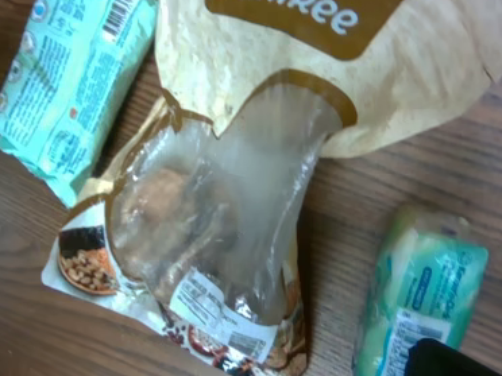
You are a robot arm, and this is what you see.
In a top-bottom mirrored copy of this photo, which side shows the brown Pantree pouch, left or right?
1) left
2) right

2

Drag the brown Pantree pouch horizontally toward the nearest side edge of the frame. Which of its sides is at the front, right or left?
1) left
2) right

2

